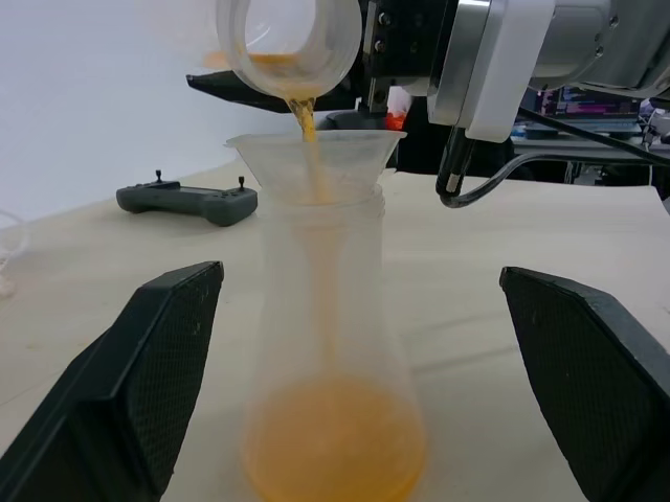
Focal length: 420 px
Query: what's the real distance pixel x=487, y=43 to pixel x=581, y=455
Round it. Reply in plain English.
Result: My estimate is 12 centimetres.
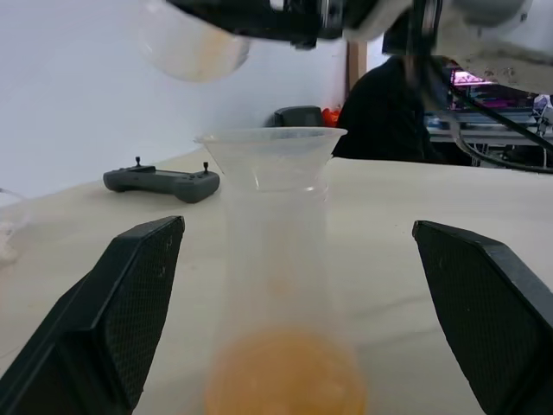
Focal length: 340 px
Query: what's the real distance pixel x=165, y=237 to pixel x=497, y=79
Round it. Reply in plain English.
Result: My estimate is 27 centimetres.
